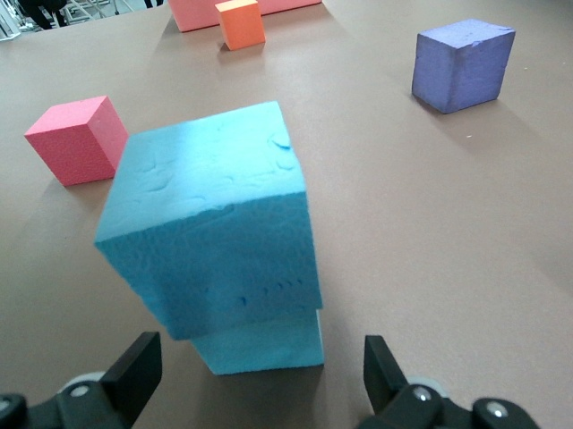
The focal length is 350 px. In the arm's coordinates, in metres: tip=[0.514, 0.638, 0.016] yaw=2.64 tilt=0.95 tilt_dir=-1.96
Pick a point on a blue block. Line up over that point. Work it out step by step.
Blue block: pixel (206, 231)
Going straight down, the gripper lands at: (265, 341)
Gap right in the picture ≈ -0.001 m
Gap up in the picture ≈ -0.007 m, after correcting for the viewing angle (in raw pixels, the point is above the landing spot)
Picture right, in the arm's axes = (cos(yaw), sin(yaw)) = (cos(2.64), sin(2.64)) = (-0.877, 0.481)
Picture up, in the arm's axes = (-sin(yaw), cos(yaw)) = (-0.481, -0.877)
Move = gap right × picture right + gap up × picture up = -0.001 × (-0.877, 0.481) + (-0.007) × (-0.481, -0.877) = (0.004, 0.006) m
New position = tip + move = (0.514, 0.638) + (0.004, 0.006) = (0.518, 0.644) m
Distance to move = √(0.004² + 0.006²) = 0.007 m
Lined up before moving (within 0.02 m)? 0.007 < 0.02, so yes
